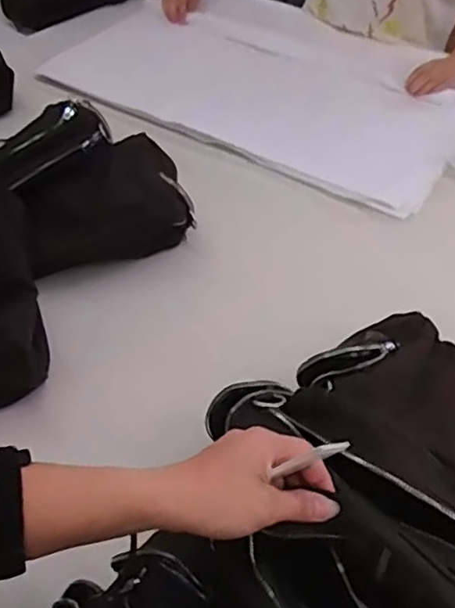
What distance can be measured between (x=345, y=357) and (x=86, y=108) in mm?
498

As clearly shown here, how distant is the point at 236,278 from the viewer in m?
0.776

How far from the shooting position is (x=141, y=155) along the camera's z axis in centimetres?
80.7

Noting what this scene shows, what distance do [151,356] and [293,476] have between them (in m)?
0.329

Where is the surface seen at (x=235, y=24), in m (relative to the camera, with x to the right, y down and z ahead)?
(0.015, -0.580, 1.264)

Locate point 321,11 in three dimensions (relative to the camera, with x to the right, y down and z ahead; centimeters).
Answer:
(19.9, -62.6, 131.9)

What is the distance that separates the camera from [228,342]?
2.440ft

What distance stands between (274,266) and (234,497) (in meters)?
0.434

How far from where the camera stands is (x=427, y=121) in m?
1.069

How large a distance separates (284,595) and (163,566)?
0.108m

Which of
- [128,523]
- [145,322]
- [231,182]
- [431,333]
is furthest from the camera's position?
[231,182]

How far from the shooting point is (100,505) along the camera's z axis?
36.5 centimetres

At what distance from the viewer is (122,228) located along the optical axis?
73.5 centimetres

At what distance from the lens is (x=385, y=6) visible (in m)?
1.257

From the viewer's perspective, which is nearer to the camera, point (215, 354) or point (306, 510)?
point (306, 510)

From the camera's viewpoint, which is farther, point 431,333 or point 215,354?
point 215,354

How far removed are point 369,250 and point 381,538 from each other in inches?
18.93

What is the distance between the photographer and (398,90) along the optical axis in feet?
3.759

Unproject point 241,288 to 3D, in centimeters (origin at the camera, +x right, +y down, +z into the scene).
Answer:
(1.6, -2.0, 76.3)

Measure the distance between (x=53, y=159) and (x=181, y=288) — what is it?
24.4 centimetres

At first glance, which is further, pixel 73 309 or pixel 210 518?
pixel 73 309

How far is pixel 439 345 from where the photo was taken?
654mm

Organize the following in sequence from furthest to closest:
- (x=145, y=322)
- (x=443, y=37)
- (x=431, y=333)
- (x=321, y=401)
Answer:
(x=443, y=37), (x=145, y=322), (x=431, y=333), (x=321, y=401)
